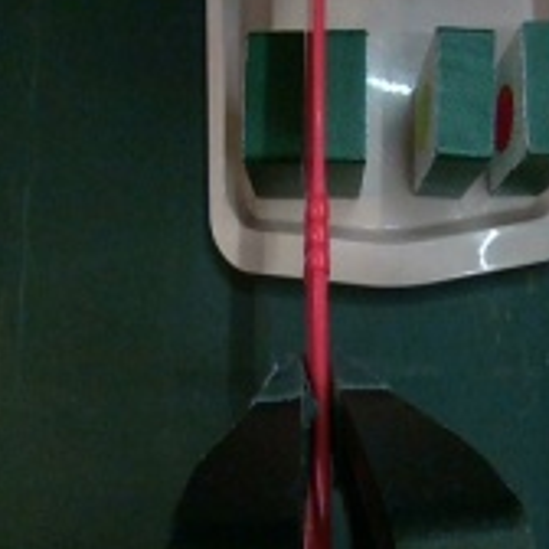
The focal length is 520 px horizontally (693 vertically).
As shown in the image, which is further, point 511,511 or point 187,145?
point 187,145

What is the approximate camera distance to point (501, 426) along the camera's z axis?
211 mm

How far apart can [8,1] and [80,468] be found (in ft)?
0.563

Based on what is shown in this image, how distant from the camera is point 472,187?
226mm

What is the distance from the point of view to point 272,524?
74mm

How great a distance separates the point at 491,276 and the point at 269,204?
10.1 centimetres

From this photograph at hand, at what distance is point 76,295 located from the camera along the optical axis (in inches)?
9.07

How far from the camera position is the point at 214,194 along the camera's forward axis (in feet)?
0.738

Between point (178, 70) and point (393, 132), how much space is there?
0.102m

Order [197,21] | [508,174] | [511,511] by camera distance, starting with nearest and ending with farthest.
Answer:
[511,511] < [508,174] < [197,21]

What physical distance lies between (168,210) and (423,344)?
12.1 centimetres

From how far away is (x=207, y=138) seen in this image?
24.0cm

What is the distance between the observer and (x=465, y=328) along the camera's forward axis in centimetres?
22.0

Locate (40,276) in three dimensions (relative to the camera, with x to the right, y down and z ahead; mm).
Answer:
(-104, 1, 233)

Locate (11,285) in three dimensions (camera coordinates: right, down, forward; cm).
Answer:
(-11.7, 0.4, 23.3)

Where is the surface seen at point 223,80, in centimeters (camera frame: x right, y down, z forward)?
(-2.2, -6.4, 23.3)

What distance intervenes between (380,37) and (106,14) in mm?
130

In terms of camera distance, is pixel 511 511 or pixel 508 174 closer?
pixel 511 511

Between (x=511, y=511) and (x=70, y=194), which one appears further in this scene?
(x=70, y=194)

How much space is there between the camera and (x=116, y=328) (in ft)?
0.745

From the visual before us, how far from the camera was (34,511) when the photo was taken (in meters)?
0.215

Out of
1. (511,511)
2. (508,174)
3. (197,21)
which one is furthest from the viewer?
(197,21)

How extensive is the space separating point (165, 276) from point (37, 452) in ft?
0.257
